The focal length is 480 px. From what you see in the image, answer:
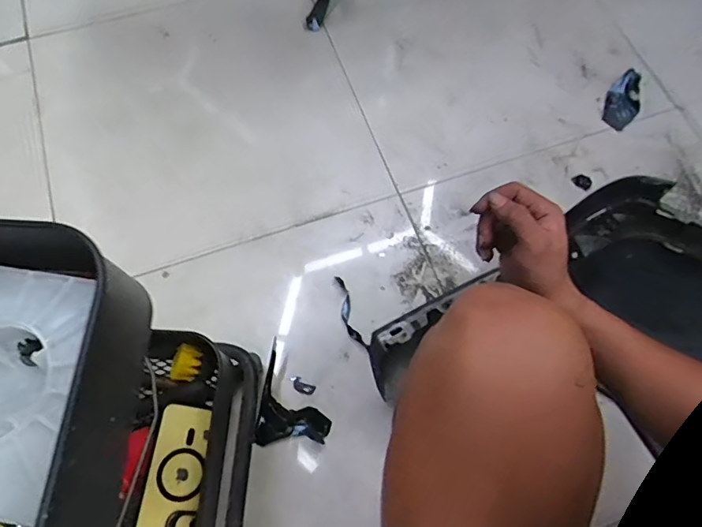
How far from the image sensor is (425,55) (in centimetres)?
104.2

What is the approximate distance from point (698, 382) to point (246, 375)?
515mm

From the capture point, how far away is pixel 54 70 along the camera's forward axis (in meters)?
0.987

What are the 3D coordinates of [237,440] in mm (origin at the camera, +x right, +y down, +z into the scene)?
(-146, 229, 617)

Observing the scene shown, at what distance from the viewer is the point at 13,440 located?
295 mm

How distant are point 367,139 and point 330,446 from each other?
560mm

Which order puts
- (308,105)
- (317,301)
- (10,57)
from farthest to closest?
(10,57)
(308,105)
(317,301)

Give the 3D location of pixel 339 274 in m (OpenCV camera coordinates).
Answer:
(-0.020, 0.018, 0.815)

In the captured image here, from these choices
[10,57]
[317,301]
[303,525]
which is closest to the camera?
[303,525]

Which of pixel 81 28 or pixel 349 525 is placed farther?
pixel 81 28

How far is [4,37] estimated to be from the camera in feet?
3.326

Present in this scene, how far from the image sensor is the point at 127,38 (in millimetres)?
1038

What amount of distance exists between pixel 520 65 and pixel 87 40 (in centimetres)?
91.8

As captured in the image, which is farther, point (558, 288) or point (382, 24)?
point (382, 24)

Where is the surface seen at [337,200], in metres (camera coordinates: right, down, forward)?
(-0.024, -0.114, 0.869)

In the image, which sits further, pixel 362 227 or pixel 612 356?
pixel 362 227

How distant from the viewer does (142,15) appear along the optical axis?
1.039m

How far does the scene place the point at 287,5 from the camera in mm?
1054

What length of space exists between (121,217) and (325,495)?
56.4 centimetres

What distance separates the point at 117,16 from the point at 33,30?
0.568 feet

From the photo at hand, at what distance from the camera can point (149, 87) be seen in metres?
1.036

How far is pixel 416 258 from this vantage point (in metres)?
0.832

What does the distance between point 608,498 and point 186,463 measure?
0.586 metres
